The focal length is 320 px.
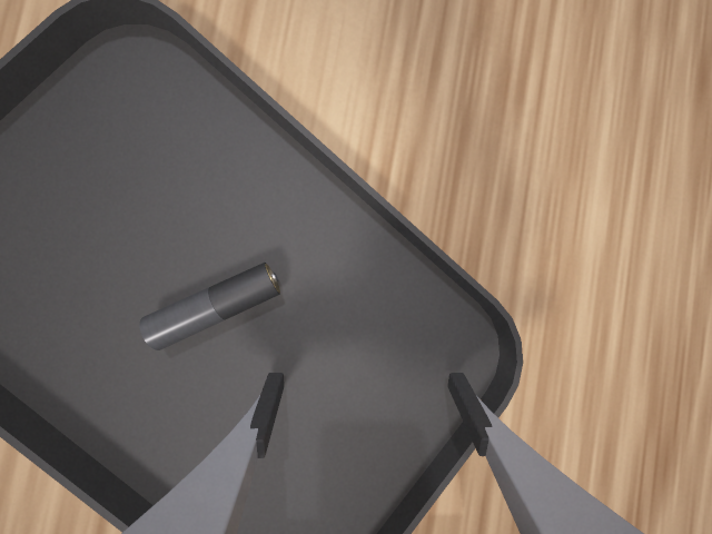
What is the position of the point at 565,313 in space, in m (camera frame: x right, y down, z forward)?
(0.100, 0.022, 0.151)

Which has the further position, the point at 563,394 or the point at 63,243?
the point at 563,394

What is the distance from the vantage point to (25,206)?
12.6 centimetres

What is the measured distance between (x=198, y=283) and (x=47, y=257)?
2.29 inches

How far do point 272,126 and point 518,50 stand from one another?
12.5 centimetres

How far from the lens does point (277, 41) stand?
14.2 cm

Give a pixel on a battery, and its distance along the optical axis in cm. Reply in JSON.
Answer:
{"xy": [209, 307], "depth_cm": 11.8}

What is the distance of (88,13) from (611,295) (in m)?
0.255

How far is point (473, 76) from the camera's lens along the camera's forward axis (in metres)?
0.152

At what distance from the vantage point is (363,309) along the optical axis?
0.453ft

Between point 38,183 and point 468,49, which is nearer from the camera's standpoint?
point 38,183

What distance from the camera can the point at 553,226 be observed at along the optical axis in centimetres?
15.3

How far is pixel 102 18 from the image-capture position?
12.7 cm

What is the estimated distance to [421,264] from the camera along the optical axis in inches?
5.58

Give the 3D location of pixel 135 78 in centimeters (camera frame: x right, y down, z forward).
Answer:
(-9.2, -7.8, 13.2)

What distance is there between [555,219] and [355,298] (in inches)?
4.09

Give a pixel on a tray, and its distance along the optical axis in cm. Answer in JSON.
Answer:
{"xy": [180, 211], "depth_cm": 13.2}

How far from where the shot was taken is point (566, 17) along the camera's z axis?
15.9 cm
